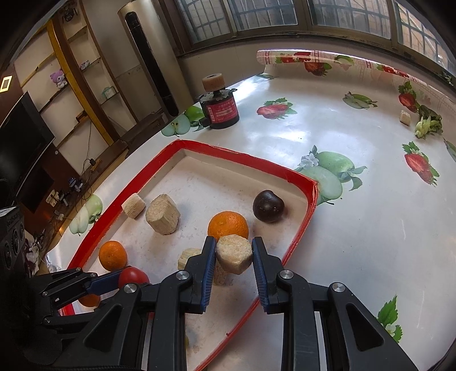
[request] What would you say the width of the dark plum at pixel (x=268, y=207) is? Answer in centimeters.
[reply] It's about 2.9 cm across.
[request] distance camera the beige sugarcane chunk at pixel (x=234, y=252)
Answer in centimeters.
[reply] Somewhere near 10.7 cm.
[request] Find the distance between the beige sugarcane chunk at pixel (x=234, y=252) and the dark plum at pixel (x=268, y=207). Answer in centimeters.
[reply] About 5.4 cm, straight-line.
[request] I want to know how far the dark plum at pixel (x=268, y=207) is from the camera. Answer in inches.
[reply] Maybe 5.7 in.
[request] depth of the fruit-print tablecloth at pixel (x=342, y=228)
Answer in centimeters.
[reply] Roughly 13.5 cm from the viewpoint.
